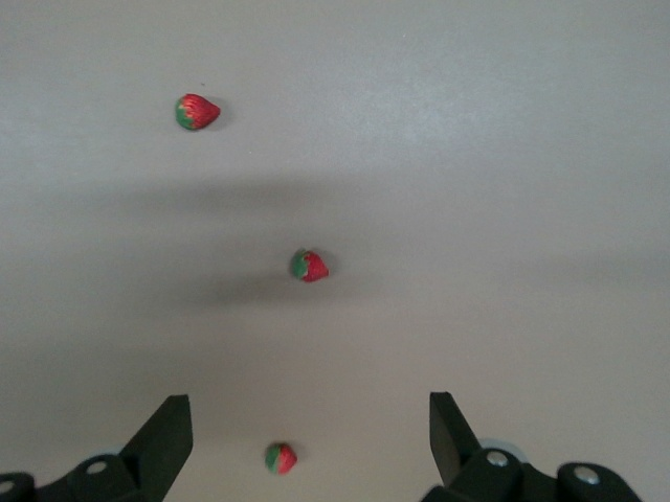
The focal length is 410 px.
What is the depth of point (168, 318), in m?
0.44
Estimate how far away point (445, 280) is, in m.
0.42
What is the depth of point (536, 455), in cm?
47.8
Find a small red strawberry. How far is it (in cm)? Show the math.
Position in the image: (196, 112)
Opposite edges: (185, 128), (204, 99)
Apparent span = sqrt((204 - 185)**2 + (128 - 99)**2) = 35 px
Physical span ~ 3.1 cm
Distance = focal length * physical span / apparent span = 410 * 3.1 / 35 = 36.3 cm
